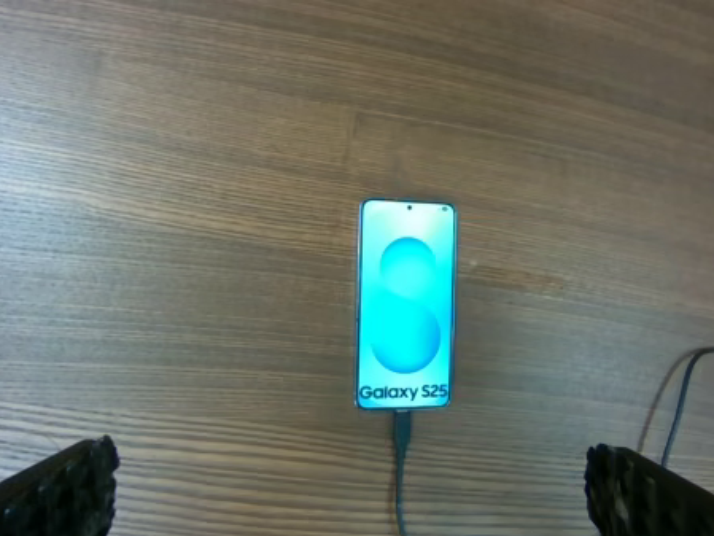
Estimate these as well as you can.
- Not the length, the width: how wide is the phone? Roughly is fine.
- 69mm
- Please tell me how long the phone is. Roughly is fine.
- 144mm
